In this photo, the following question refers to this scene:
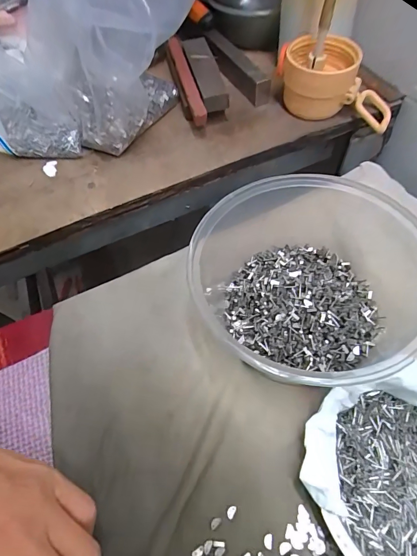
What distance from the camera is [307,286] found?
244 millimetres

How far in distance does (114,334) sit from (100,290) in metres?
0.046

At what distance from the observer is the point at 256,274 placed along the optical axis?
26.1 cm

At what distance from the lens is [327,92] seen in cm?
31.2

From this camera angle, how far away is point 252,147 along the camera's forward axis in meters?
0.324

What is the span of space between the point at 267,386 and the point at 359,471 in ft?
0.231

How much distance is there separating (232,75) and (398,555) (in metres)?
0.395

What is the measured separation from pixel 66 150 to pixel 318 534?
13.64 inches

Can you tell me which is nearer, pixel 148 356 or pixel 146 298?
pixel 148 356

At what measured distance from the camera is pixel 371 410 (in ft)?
0.722

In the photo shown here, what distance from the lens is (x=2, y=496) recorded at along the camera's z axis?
0.166 metres

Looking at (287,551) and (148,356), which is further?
(148,356)

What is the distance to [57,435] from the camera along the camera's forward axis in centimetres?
23.4

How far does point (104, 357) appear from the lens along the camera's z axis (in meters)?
0.263

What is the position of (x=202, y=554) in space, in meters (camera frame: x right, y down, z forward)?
(-0.003, 0.148, 0.190)

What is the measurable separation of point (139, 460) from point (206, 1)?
45.9 cm

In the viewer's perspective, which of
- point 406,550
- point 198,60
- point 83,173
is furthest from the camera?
point 198,60

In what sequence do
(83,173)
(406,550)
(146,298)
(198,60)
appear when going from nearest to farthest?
(406,550), (146,298), (83,173), (198,60)

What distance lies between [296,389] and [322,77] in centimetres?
25.4

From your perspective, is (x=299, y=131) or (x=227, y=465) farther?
(x=299, y=131)

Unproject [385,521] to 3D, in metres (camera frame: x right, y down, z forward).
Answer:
(0.094, 0.129, 0.188)

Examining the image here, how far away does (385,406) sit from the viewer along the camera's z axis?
21.9cm

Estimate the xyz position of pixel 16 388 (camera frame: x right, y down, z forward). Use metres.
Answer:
(-0.136, 0.078, 0.251)
